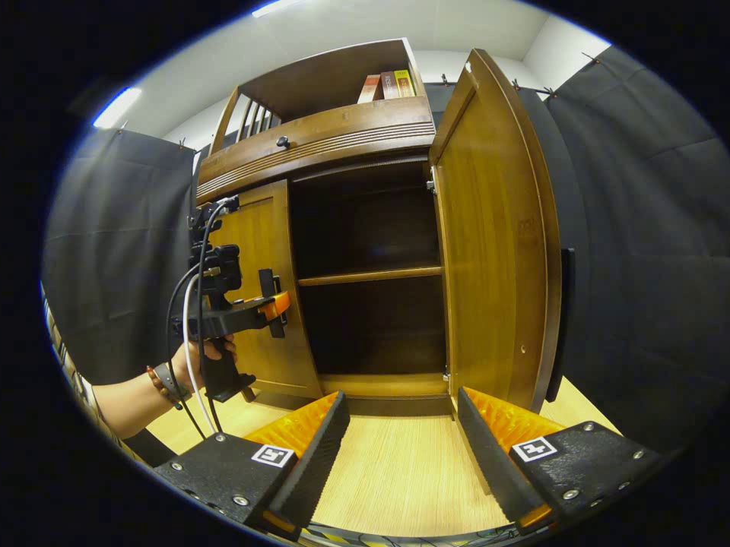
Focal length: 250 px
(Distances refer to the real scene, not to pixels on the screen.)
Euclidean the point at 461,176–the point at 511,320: 0.169 m.
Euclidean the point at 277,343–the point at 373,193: 0.545 m.
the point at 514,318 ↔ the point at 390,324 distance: 0.660 m.
